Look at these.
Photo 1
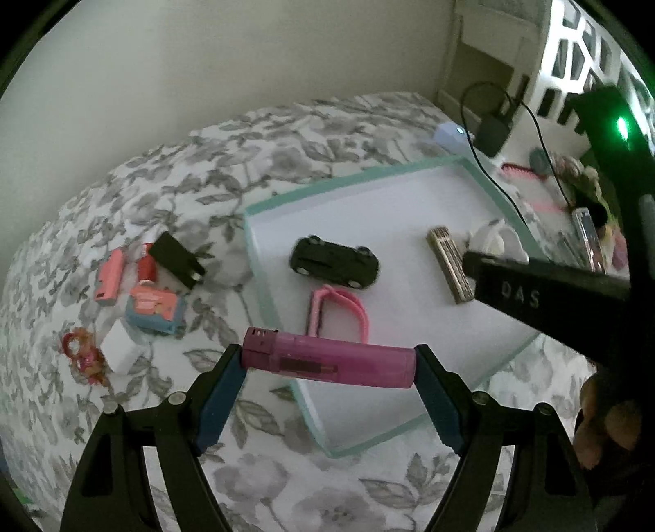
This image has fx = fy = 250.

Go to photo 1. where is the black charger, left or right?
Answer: Left.
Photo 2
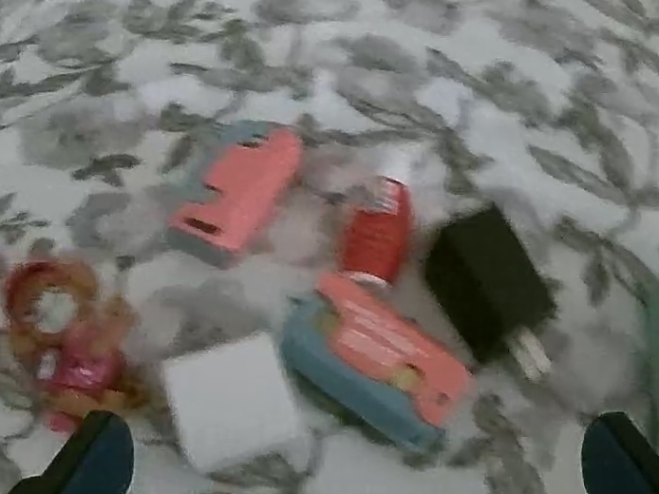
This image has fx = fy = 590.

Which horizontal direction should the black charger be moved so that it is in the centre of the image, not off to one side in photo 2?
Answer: Left.
